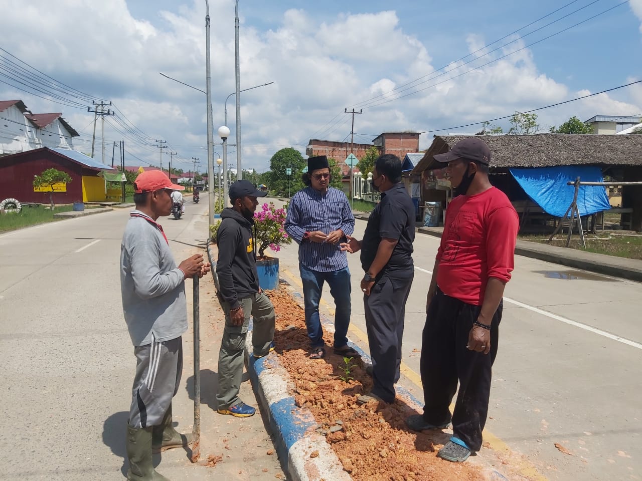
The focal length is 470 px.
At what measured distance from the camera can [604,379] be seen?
4.50 metres

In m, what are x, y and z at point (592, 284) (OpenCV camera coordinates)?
(5.41, 0.87, 9.30)

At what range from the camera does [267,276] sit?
7.15 m

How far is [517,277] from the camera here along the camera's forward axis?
10.0 m

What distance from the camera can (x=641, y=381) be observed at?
175 inches

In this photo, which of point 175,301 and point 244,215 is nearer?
point 175,301

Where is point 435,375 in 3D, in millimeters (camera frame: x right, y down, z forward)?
(724, 851, 2951)

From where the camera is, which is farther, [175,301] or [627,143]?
[627,143]

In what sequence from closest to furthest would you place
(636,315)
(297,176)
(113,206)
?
(636,315), (113,206), (297,176)

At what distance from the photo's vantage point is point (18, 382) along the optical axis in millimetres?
4320

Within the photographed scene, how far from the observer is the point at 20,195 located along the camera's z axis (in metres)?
35.7

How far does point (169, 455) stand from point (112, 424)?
0.72 metres

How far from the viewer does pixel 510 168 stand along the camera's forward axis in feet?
59.8

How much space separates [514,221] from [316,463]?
173 centimetres

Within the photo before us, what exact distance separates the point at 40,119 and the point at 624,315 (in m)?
62.5

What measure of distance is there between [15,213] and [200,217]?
9471mm

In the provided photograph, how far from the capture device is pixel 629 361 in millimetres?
4996

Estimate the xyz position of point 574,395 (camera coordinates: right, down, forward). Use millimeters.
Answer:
(2243, 1369, 4133)

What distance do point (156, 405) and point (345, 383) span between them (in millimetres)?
1491

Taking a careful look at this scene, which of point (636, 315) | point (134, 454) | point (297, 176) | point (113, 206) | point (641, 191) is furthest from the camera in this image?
point (297, 176)

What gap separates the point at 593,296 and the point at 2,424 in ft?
28.1

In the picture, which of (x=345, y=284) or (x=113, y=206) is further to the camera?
(x=113, y=206)

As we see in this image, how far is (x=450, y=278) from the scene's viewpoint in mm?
2734
